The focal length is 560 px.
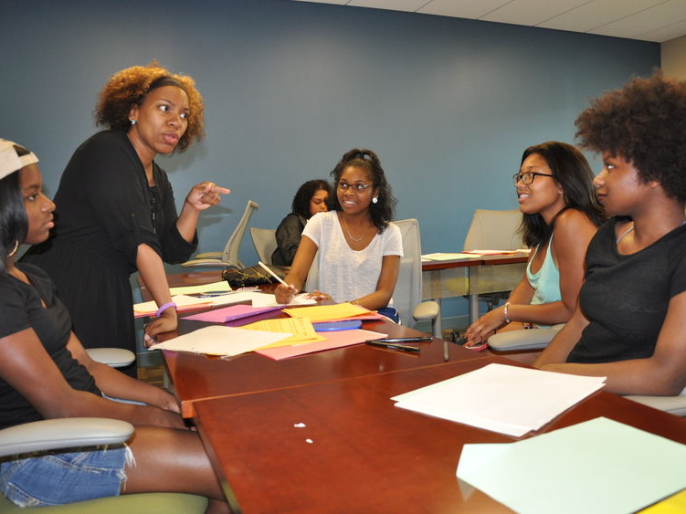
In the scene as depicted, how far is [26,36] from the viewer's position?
4.44 m

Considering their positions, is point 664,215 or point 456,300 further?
point 456,300

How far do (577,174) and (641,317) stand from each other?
3.23 ft

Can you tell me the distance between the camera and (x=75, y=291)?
1813 millimetres

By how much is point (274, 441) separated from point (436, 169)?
534cm

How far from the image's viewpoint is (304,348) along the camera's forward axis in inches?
54.4

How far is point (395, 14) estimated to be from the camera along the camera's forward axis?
5.66 metres

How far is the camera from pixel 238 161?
5.15 meters

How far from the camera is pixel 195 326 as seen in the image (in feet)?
5.70

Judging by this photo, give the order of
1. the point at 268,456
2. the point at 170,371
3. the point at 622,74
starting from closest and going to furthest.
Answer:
the point at 268,456
the point at 170,371
the point at 622,74

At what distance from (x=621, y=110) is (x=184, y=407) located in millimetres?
1244

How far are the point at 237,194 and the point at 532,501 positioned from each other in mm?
4755

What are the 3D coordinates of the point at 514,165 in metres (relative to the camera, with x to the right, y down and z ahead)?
(1.92, -1.02, 6.30)

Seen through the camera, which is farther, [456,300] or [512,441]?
[456,300]

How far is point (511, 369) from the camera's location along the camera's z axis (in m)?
1.13

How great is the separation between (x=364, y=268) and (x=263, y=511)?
7.22 ft

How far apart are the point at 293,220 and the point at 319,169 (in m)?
1.21

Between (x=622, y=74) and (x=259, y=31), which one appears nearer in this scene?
(x=259, y=31)

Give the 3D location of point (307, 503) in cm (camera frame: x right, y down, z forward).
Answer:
(-4, 28, 64)

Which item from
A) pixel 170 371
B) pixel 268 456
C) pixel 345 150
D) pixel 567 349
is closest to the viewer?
pixel 268 456

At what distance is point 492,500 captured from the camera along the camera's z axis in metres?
0.64

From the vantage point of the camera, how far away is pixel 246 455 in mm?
781

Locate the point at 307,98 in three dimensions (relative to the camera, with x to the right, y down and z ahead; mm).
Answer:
(-341, -1520, 5381)
